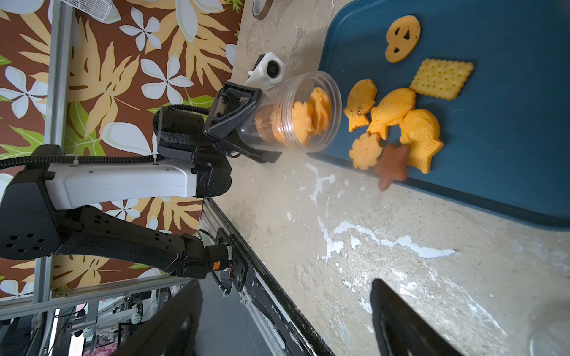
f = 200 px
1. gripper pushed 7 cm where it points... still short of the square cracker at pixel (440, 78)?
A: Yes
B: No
A: Yes
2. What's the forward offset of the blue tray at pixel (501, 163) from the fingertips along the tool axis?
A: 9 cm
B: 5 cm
A: 9 cm
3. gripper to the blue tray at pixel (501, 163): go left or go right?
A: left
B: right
B: right
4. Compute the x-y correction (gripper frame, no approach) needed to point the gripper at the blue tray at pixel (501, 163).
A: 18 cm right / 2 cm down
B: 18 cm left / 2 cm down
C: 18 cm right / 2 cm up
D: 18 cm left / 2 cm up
C: 18 cm right / 2 cm up
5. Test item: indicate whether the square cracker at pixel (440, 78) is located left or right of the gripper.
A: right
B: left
A: right
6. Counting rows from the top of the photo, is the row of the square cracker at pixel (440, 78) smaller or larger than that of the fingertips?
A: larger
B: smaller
B: smaller
